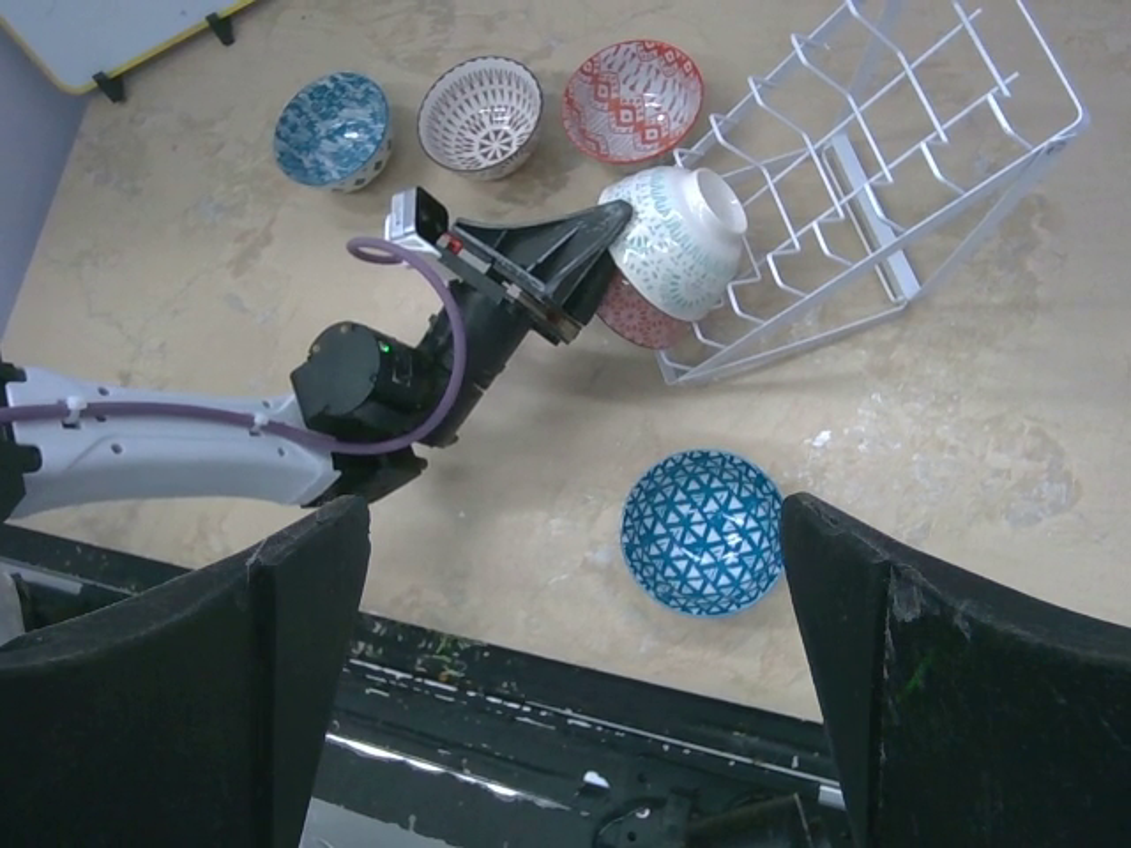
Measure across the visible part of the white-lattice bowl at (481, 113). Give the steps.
True size: about 10.5 cm
Edge pixels: (462, 173), (500, 57)
Size in the image = sqrt((500 - 462)^2 + (173 - 57)^2) = 122 px
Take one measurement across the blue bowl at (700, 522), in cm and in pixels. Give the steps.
True size: about 11.5 cm
Edge pixels: (702, 451), (702, 615)
Size in the image = 615 - 451 = 164 px
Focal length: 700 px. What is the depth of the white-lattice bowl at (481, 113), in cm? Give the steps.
Depth = focal length * true size / size in the image = 700 * 10.5 / 122 = 60.2 cm
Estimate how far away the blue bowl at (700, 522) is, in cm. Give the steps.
Depth = focal length * true size / size in the image = 700 * 11.5 / 164 = 49.1 cm
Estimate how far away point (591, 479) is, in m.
0.566
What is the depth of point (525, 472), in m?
0.580
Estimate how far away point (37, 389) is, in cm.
32.2
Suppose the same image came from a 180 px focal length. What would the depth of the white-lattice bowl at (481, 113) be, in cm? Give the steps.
Depth = focal length * true size / size in the image = 180 * 10.5 / 122 = 15.5 cm
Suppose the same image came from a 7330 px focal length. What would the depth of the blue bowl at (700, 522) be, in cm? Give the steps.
Depth = focal length * true size / size in the image = 7330 * 11.5 / 164 = 514.0 cm
